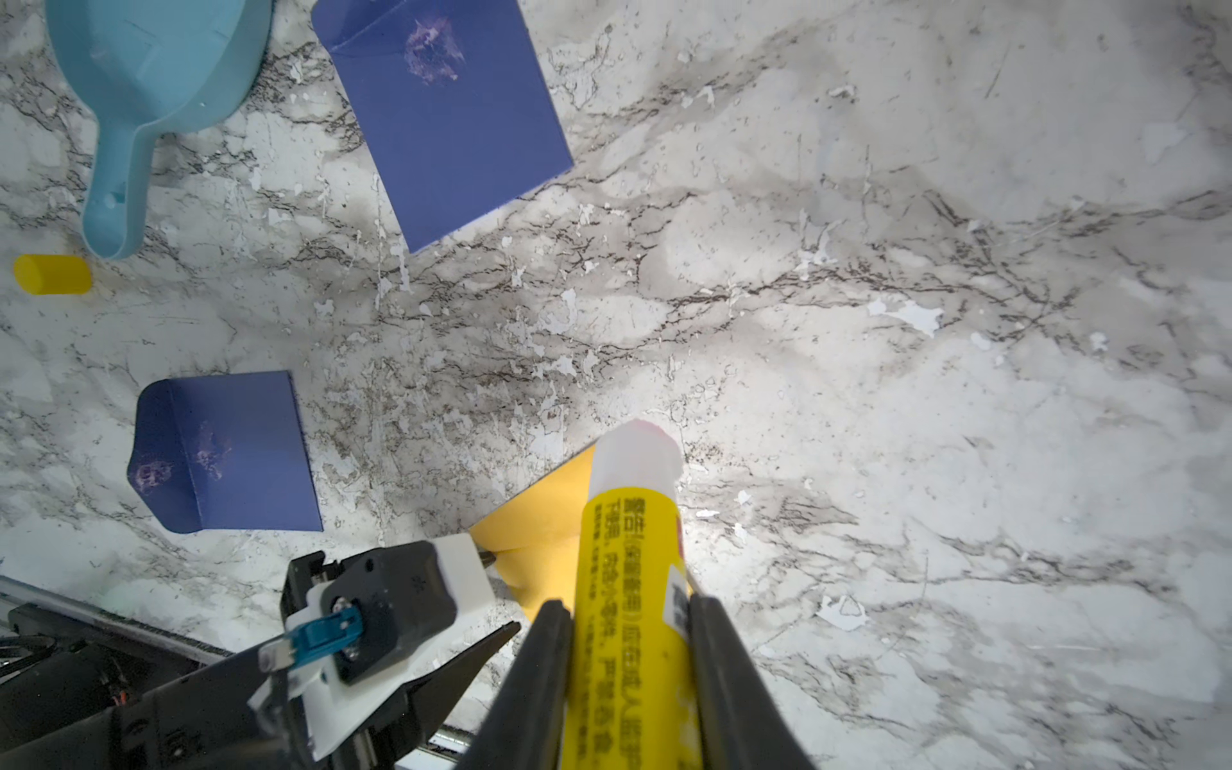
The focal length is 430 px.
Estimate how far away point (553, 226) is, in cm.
23.6
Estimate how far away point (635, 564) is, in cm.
7.8
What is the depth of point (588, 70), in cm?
21.9
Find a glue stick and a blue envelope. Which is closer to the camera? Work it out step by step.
Glue stick: at (631, 717), depth ≈ 6.2 cm
Blue envelope: at (438, 65), depth ≈ 23.3 cm
Depths: 6.2 < 23.3
Answer: glue stick
